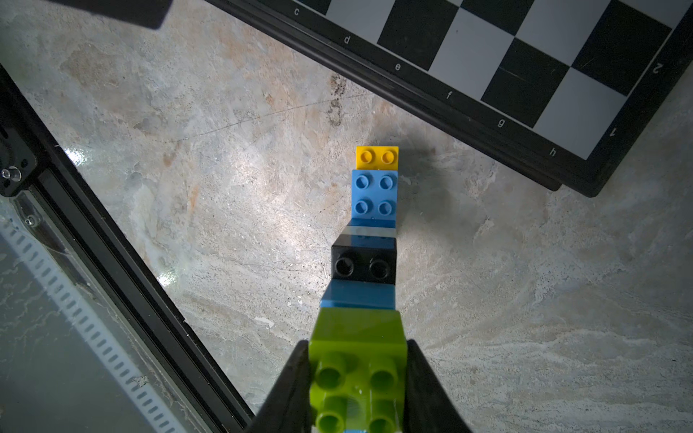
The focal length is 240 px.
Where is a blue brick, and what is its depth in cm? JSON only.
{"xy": [347, 293], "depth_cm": 11.3}
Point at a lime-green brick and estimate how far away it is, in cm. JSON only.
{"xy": [357, 348], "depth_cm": 8.1}
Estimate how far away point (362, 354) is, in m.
0.080
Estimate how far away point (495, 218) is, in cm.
21.9
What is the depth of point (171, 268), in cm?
27.0
